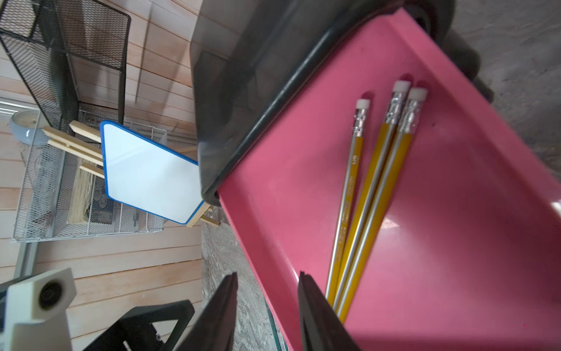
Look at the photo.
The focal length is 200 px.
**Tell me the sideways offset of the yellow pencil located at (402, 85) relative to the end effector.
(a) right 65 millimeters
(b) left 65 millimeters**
(a)

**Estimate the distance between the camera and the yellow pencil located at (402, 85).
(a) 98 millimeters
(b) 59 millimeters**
(a)

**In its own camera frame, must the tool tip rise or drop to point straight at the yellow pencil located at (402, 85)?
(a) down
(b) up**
(b)

